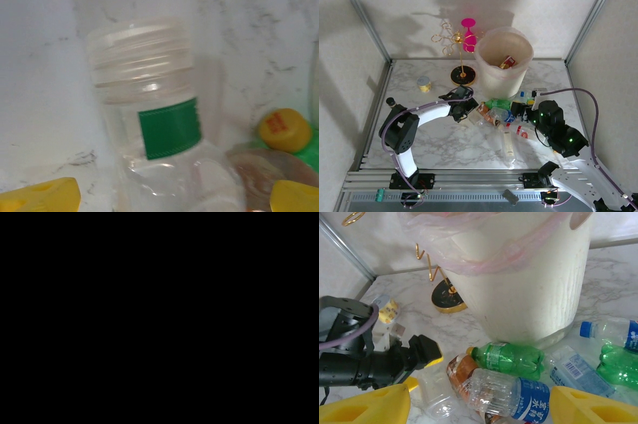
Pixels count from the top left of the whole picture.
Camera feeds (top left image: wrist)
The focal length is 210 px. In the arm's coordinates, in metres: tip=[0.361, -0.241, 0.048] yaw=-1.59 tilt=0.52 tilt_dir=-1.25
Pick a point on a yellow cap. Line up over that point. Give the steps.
Yellow cap: pixel (284, 129)
Going straight down, the gripper lands at: (174, 188)
Error right in the picture ≈ 0.086 m
Error up in the picture ≈ 0.010 m
Picture right, in the arm's axes = (cos(yaw), sin(yaw)) = (cos(-1.59), sin(-1.59)) = (-0.019, -1.000)
Picture up, in the arm's axes = (-sin(yaw), cos(yaw)) = (1.000, -0.019)
Move = error right × picture right + error up × picture up = 0.086 × (-0.019, -1.000) + 0.010 × (1.000, -0.019) = (0.008, -0.086) m
Target = tip + move = (0.361, -0.241) + (0.008, -0.086) = (0.369, -0.327) m
Distance to move = √(0.008² + (-0.086)²) = 0.086 m
Lined up to begin with (within 0.02 m)? 0.086 ≥ 0.02, so no
